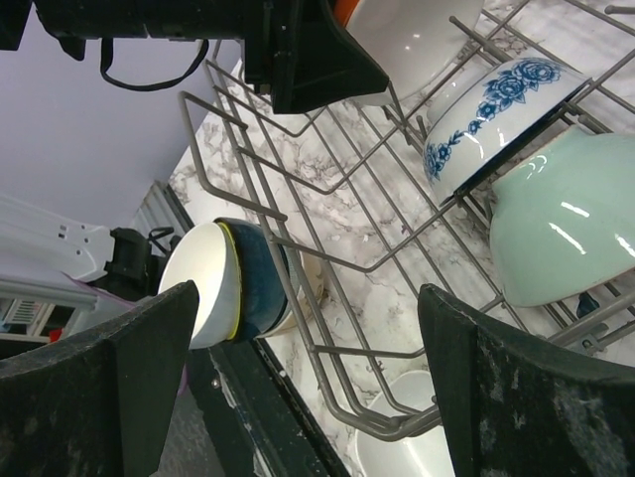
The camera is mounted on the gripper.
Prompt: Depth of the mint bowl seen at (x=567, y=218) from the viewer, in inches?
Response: The depth is 7.1 in.

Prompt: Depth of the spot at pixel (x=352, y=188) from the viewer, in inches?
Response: The depth is 17.7 in.

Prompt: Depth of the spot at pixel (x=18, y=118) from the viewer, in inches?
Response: The depth is 24.7 in.

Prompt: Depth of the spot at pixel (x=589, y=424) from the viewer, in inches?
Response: The depth is 2.1 in.

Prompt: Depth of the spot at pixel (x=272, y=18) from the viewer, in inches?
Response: The depth is 8.4 in.

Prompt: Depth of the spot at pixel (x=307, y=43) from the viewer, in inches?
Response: The depth is 8.8 in.

